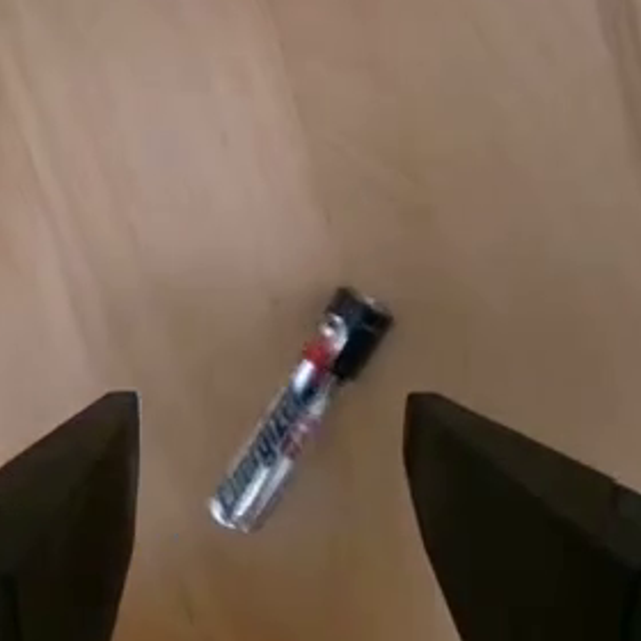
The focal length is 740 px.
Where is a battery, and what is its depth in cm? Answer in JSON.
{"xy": [355, 323], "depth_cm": 12.2}
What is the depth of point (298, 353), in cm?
12.6
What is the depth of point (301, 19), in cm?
12.0
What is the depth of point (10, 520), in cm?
6.5
